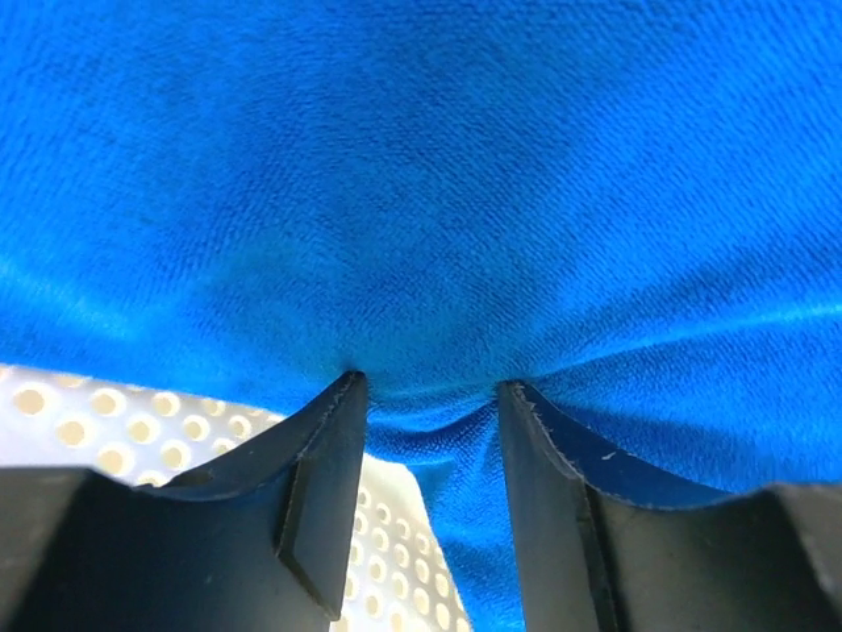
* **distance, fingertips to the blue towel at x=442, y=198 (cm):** 5.9
